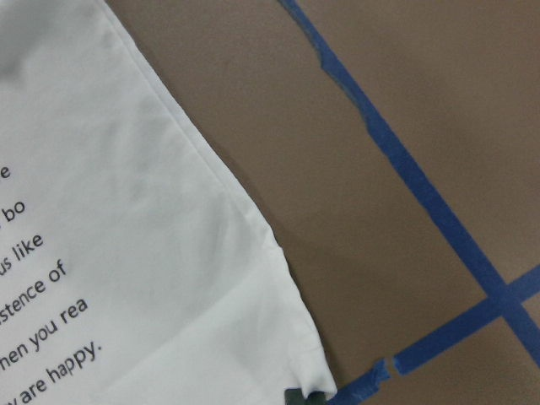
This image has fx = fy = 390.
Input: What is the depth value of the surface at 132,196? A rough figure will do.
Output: 212 millimeters
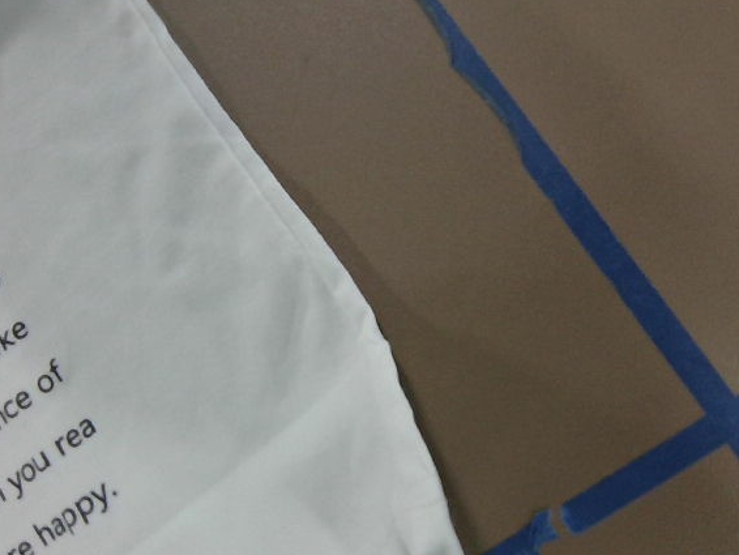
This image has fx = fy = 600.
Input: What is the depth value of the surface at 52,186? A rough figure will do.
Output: 224 millimeters
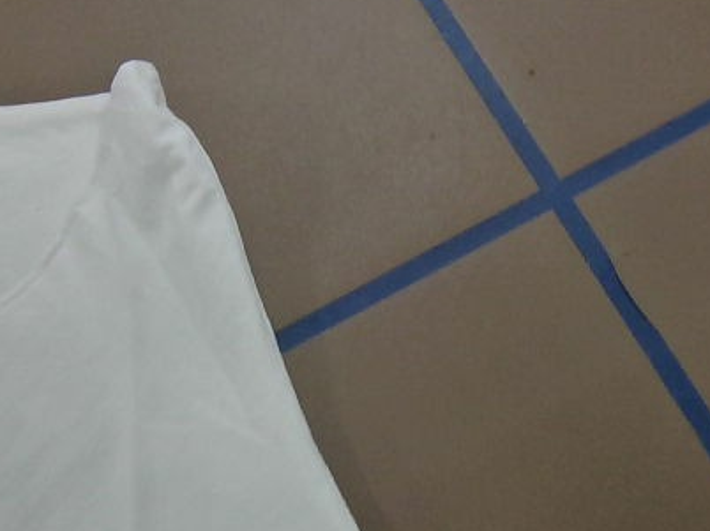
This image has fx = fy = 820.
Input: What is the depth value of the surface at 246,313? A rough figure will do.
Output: 345 millimeters
